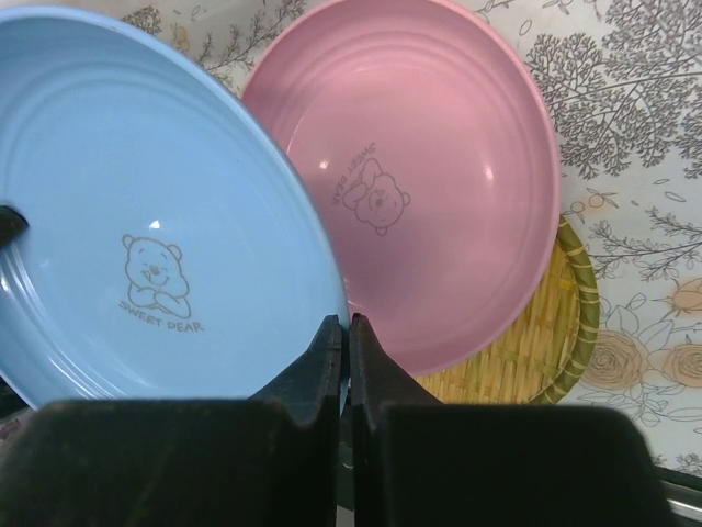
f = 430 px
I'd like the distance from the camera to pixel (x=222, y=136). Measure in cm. I'd say 14.8 cm.
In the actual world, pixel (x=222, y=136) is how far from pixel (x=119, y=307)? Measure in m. My estimate is 0.106 m.
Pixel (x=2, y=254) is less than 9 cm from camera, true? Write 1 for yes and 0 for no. 0
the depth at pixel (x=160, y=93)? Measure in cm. I'd say 14.8 cm.
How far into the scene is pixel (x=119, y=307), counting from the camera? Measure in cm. 20.2 cm, roughly.
